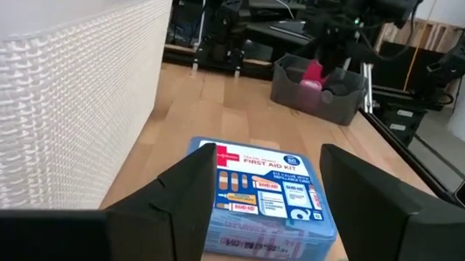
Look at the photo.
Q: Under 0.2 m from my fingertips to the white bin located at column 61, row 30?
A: yes
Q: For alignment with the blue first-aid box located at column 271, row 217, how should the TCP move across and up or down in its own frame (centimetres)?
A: right by 1.9 cm, down by 13.6 cm
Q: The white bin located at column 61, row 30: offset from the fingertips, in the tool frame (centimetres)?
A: left by 10.1 cm, up by 4.3 cm, forward by 5.1 cm
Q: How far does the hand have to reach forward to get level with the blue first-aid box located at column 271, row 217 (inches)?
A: around 4.7 in
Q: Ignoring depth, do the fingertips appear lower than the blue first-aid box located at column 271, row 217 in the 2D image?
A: no
